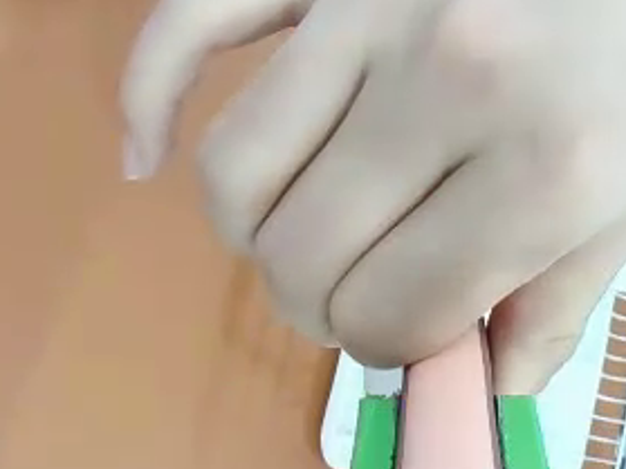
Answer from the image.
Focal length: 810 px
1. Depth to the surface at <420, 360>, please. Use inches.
6.5 in
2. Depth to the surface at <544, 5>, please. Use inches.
5.8 in
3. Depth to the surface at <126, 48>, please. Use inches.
19.5 in
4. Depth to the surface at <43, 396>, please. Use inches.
18.3 in
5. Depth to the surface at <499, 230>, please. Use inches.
6.0 in
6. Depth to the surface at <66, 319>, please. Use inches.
18.7 in
